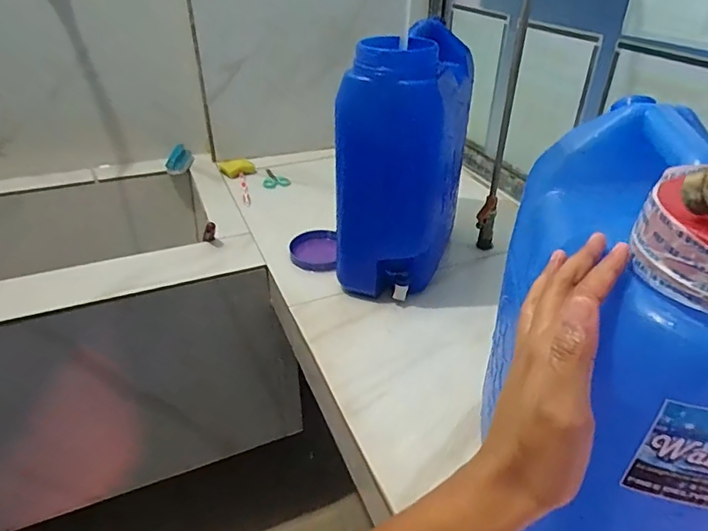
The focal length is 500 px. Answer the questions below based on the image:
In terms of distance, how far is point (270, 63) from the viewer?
1318 mm

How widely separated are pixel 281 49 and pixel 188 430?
0.97 metres

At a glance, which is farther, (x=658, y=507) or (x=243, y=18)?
(x=243, y=18)

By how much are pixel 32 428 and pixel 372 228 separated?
2.575 ft

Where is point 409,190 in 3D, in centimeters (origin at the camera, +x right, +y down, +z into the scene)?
(8.3, -11.1, 74.5)

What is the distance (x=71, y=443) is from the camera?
40.39 inches

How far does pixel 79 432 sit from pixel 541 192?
1008 millimetres

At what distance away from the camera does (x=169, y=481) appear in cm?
114.9

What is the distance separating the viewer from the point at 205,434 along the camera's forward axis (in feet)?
3.71

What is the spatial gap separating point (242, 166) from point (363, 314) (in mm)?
639

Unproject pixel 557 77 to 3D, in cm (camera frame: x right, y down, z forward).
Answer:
(37.9, -35.1, 92.9)

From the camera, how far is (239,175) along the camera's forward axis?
1279mm

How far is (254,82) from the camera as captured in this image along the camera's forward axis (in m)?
1.32

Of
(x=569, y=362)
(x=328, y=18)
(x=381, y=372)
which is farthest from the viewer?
(x=328, y=18)

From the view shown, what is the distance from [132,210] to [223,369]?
56.4cm

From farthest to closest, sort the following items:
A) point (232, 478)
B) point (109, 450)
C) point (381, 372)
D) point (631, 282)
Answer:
point (232, 478)
point (109, 450)
point (381, 372)
point (631, 282)

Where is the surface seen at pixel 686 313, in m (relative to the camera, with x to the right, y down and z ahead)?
(0.161, 0.023, 0.241)

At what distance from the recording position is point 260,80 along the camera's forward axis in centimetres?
132.4

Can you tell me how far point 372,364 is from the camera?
71.3cm

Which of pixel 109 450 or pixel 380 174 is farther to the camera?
pixel 109 450

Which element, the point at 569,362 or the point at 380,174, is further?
the point at 380,174

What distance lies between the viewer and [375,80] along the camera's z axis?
0.68m

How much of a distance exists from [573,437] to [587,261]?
10.5cm
